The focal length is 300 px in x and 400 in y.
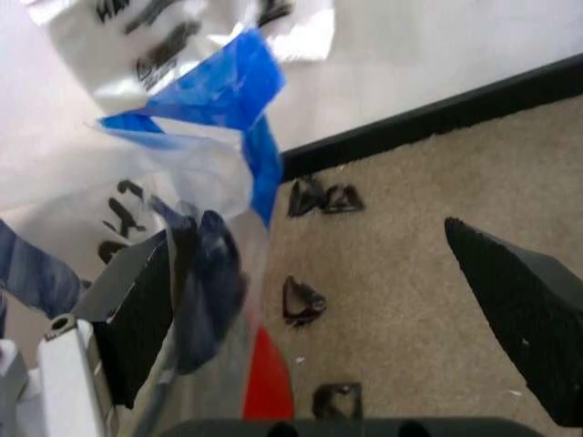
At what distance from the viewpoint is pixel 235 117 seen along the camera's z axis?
205 millimetres

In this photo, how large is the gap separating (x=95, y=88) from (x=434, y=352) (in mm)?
479

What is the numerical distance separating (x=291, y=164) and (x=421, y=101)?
218 mm

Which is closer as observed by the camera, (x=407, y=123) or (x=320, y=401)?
(x=320, y=401)

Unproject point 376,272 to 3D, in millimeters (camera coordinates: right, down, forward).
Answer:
(126, 54, 421)

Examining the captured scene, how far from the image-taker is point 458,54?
397 millimetres

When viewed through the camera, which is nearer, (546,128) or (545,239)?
(545,239)

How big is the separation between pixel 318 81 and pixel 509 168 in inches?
11.30

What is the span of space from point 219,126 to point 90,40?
0.248m

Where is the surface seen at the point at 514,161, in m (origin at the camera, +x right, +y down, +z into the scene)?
(0.323, -0.065, 0.418)

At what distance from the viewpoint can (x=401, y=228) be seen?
0.435 m

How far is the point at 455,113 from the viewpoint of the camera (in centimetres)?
44.9

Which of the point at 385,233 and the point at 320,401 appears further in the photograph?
the point at 385,233

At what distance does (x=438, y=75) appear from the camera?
1.366ft

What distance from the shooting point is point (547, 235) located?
363mm

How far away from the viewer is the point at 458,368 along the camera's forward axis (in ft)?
1.108

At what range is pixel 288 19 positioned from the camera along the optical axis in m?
0.333

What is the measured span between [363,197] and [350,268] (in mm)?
96

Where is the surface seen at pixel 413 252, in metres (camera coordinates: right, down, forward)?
(0.176, 0.032, 0.415)

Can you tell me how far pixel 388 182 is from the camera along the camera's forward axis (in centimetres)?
47.5

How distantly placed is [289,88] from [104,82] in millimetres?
240
